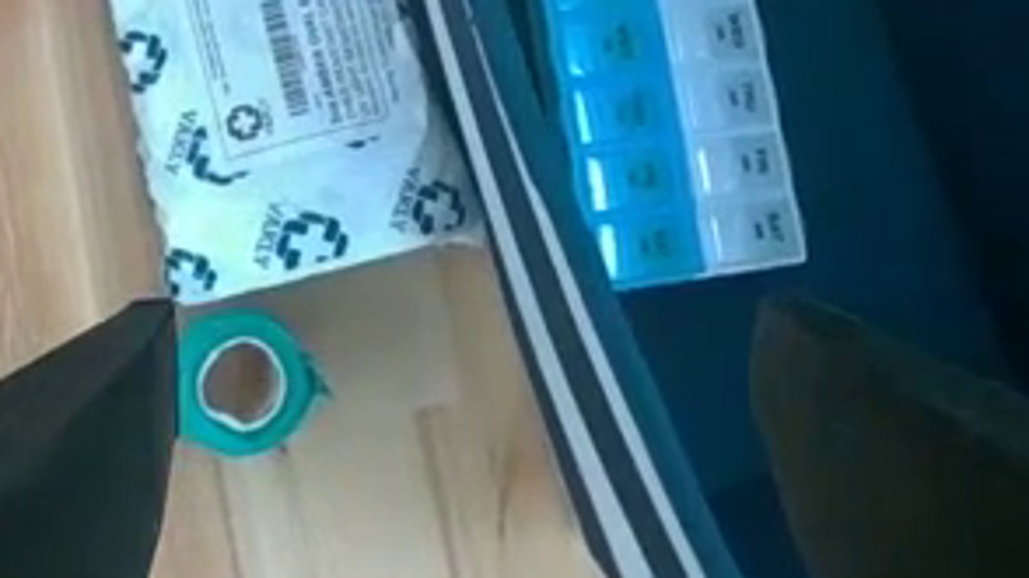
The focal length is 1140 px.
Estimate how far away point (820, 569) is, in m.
0.095
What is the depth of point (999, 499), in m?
0.072
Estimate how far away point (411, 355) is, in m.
0.445
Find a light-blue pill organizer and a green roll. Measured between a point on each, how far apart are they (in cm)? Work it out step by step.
Light-blue pill organizer: pixel (659, 40), depth ~ 44.4 cm
Green roll: pixel (243, 383), depth ~ 38.4 cm
Gap in the image plane ~ 19.8 cm
Depth gap = 44.4 - 38.4 = 6.0 cm
Distance = sqrt(gap in the image plane**2 + depth gap**2) = sqrt(19.8**2 + 6.0**2) = 20.7 cm
